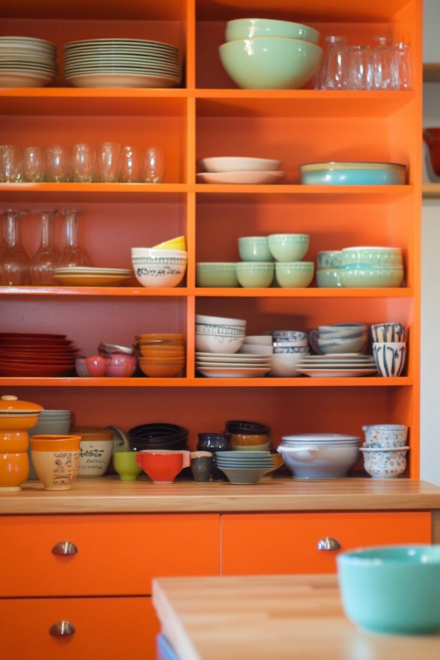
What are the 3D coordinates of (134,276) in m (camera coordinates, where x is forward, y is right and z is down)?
(3.31, -0.29, -0.18)

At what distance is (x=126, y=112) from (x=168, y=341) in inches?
31.8

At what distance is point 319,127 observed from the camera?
339 centimetres

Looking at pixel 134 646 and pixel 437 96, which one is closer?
pixel 134 646

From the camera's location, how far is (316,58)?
10.2ft

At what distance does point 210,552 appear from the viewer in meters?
2.75

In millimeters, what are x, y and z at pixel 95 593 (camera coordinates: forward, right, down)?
(2715, -347, 731)

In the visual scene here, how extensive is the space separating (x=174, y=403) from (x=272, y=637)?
2.18 metres

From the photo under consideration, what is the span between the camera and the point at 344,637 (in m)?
1.18

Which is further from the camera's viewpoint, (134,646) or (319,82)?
(319,82)

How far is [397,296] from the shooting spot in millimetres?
3191

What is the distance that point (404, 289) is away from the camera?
3.10 m

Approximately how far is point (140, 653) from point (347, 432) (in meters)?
1.10

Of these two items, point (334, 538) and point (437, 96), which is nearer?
point (334, 538)

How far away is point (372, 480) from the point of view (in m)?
3.04

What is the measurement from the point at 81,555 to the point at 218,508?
1.32 ft

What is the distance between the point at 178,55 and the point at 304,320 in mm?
981

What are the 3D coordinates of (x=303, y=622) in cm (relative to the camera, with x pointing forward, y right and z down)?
(125, 11, 37)

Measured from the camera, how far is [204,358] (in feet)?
10.1

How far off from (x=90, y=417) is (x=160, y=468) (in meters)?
0.46

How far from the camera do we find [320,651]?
1118 mm
